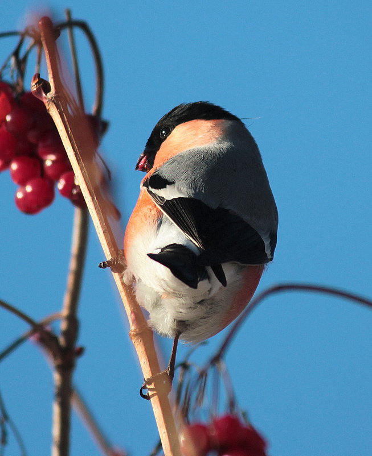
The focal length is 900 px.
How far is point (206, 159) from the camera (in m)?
0.414
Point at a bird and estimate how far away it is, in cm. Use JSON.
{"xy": [198, 224], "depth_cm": 35.5}
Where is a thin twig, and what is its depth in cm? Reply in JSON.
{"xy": [106, 229], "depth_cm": 33.8}
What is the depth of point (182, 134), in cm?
46.6
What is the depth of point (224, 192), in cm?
39.2
